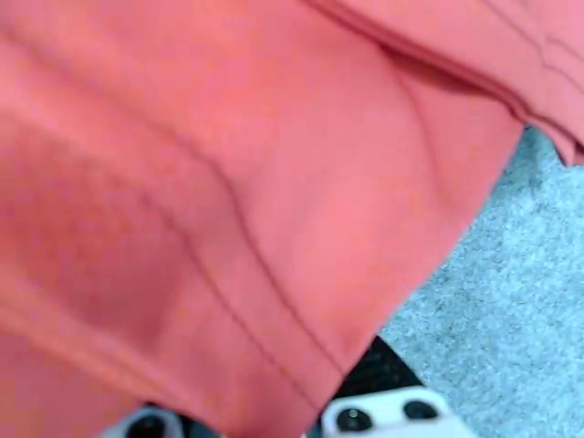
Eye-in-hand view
**In terms of depth, which comes first from the camera: the spot at pixel [551, 308] or the spot at pixel [364, 135]?**
The spot at pixel [364, 135]

**In terms of depth, which comes first from the camera: the spot at pixel [571, 298] or the spot at pixel [370, 109]?**
The spot at pixel [370, 109]

**How far is the spot at pixel [493, 410] from where the picture was taken?**
16.5 cm

**Distance of the spot at pixel [415, 330] from the lens?**
15.1 cm

